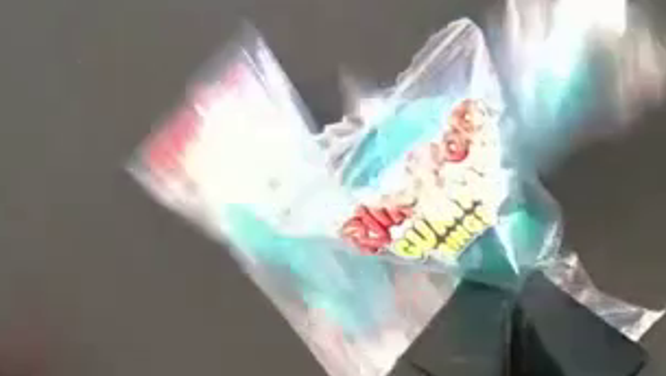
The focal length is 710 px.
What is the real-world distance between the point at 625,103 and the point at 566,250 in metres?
0.03

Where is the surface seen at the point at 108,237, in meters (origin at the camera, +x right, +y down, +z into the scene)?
(-0.051, 0.011, 0.173)

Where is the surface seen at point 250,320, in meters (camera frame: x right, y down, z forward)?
(-0.018, 0.030, 0.169)

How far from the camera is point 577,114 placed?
0.14 meters

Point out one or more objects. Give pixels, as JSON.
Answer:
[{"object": "blue-white candy", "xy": [398, 210]}]

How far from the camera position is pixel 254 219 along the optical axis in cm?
15.8

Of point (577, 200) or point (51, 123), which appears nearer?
point (577, 200)

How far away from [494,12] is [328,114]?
41 mm

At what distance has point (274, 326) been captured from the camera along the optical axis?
0.549 feet

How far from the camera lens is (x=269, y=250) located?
0.16 metres

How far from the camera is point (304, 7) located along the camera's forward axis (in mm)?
150

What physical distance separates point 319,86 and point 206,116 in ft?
0.09

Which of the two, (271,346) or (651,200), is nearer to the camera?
(651,200)

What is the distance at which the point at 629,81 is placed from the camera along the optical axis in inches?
5.34

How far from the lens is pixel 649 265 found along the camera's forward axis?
0.14 meters

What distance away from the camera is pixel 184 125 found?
0.531 ft

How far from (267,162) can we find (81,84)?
0.152 feet
